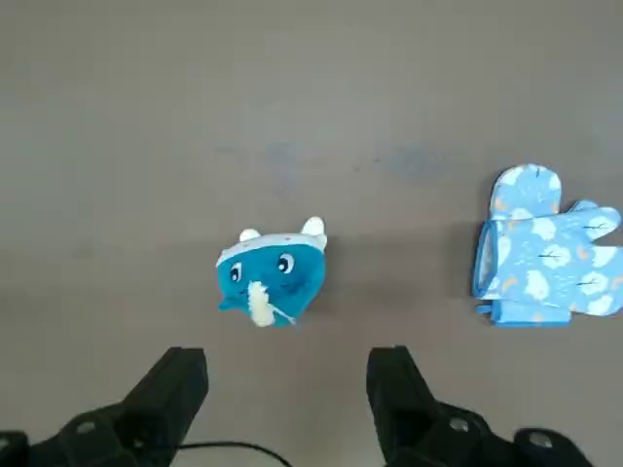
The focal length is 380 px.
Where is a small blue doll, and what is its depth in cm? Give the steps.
Position in the image: (271, 274)
Endpoints: (218, 277), (324, 269)
Apparent span = √((324 − 218)² + (277 − 269)²) = 106 px
Physical span ≈ 13.3 cm
Distance from the camera = focal length × physical span / apparent span = 380 × 13.3 / 106 = 47.7 cm
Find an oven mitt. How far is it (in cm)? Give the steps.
Position in the image: (541, 271)
Endpoints: (547, 168), (547, 324)
Apparent span = 324 − 168 = 156 px
Physical span ≈ 25.3 cm
Distance from the camera = focal length × physical span / apparent span = 380 × 25.3 / 156 = 61.6 cm
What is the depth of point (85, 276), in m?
0.626
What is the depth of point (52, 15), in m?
0.563
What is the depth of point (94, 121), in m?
0.587
